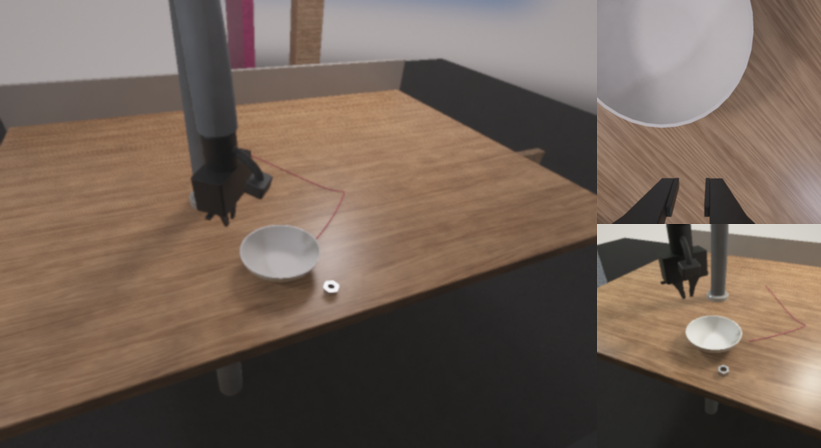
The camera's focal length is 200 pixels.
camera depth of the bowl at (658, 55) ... 7.9 inches
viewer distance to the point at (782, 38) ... 7.5 inches
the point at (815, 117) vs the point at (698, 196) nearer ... The point at (815, 117)
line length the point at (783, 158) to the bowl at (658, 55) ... 7.0 inches
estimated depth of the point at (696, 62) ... 7.9 inches
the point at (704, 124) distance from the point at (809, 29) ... 5.6 inches
